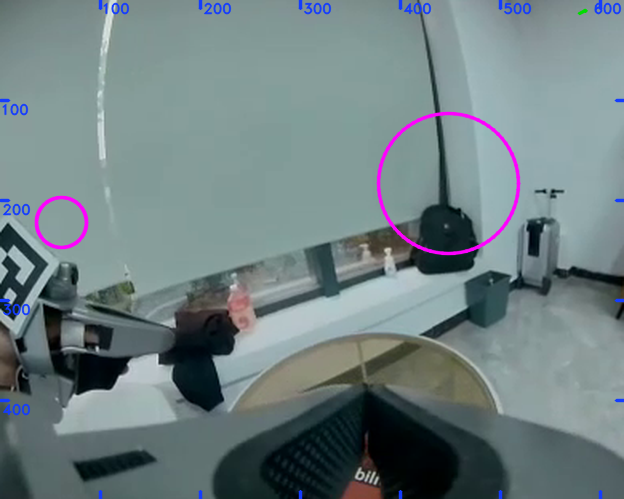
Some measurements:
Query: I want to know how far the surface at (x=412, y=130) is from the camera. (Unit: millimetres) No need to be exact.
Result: 1274 millimeters.
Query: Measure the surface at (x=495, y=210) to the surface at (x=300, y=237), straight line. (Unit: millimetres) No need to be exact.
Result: 1216 millimeters.
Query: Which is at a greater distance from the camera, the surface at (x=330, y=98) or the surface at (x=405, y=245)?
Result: The surface at (x=405, y=245).
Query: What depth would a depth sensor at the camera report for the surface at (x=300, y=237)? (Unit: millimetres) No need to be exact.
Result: 1136 millimeters.
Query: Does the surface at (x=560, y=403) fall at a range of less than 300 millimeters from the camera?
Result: Nope.
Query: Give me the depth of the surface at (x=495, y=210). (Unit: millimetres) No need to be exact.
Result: 1235 millimeters.
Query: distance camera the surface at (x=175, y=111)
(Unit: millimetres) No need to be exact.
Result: 884 millimeters.
